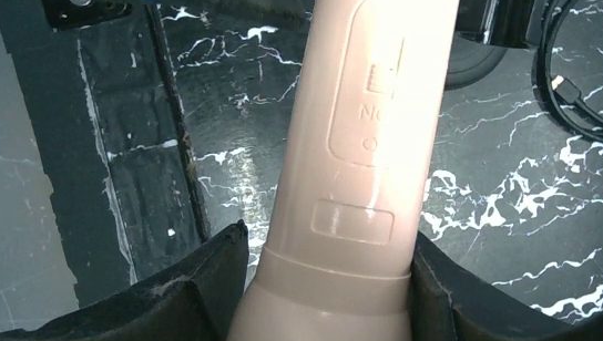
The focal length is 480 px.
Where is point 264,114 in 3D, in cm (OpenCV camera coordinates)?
(-3.0, -4.7, 41.5)

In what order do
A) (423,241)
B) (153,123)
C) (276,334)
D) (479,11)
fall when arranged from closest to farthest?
(276,334), (423,241), (479,11), (153,123)

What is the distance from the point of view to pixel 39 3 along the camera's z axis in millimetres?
427

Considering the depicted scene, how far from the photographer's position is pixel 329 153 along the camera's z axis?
10.0cm

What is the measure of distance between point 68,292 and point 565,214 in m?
0.44

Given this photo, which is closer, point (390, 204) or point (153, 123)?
point (390, 204)

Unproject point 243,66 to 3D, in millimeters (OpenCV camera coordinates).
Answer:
(-48, -87, 414)

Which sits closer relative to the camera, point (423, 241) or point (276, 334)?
point (276, 334)

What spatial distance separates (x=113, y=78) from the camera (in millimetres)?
426

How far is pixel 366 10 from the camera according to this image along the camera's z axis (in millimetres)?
99

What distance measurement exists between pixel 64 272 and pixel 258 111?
222 millimetres

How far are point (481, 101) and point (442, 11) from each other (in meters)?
0.32

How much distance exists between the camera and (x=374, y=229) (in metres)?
0.10

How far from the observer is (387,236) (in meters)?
0.10

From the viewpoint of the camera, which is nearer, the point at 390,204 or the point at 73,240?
the point at 390,204

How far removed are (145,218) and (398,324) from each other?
1.186 ft

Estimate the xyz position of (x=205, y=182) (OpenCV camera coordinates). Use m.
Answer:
(-0.081, 0.010, 0.422)

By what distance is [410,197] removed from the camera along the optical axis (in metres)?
0.10

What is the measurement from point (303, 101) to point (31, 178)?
0.40 meters

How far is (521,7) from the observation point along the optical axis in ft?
0.69

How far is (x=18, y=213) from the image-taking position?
1.438 ft

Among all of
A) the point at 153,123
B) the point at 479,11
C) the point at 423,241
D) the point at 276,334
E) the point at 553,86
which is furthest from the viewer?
the point at 153,123
